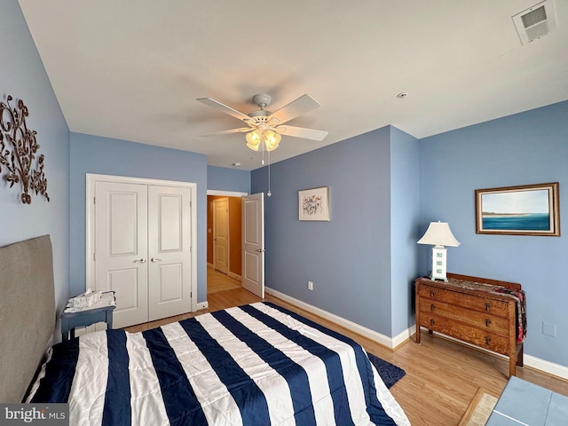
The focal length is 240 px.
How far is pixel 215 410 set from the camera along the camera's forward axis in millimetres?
1104

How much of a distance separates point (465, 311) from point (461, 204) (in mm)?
1191

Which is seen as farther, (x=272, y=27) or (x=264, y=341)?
(x=264, y=341)

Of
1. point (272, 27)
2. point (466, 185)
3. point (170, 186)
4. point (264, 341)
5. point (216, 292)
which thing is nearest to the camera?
point (272, 27)

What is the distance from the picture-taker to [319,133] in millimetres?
2105

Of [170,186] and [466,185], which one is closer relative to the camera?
[466,185]

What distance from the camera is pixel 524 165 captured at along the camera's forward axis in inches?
95.3

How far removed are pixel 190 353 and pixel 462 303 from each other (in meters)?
2.62

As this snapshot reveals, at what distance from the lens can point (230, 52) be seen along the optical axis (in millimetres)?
1536

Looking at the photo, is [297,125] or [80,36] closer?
[80,36]

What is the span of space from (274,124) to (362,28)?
0.85 metres

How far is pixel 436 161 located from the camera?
3.04 meters

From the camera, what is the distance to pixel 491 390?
80.8 inches

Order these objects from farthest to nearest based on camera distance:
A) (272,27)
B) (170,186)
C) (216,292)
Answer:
(216,292) → (170,186) → (272,27)

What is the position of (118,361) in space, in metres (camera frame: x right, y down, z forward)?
(-0.96, 0.86, 1.40)

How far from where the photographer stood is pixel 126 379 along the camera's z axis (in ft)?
4.17

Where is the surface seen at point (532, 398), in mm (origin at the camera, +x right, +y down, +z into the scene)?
(1501, 1121, 1462)

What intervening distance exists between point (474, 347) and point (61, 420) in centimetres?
356

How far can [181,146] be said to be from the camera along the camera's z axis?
351 centimetres

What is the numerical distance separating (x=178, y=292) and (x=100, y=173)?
1929 millimetres

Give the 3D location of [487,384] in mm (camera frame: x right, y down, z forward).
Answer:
(1789, 1508, 2129)

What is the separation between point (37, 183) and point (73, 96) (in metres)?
1.05

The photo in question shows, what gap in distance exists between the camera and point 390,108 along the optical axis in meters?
2.33
